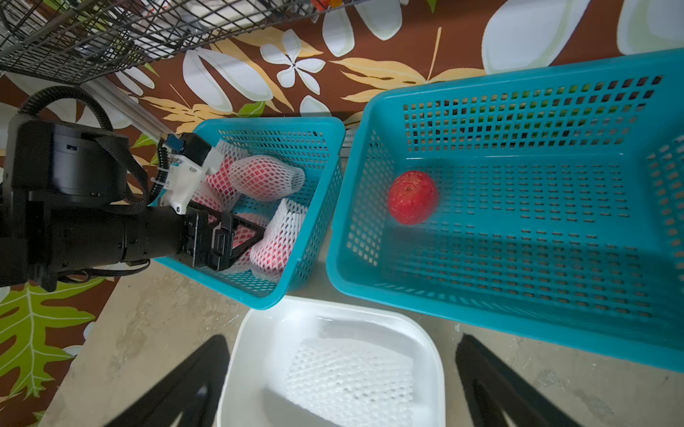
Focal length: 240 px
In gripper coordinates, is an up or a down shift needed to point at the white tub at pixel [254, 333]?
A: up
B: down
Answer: B
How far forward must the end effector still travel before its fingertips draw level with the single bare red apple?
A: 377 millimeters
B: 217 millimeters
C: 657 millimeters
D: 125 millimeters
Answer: B
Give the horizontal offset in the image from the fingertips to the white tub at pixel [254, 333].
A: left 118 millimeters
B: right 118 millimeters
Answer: A
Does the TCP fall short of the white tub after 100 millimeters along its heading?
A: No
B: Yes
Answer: B
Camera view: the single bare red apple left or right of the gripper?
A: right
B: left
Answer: A
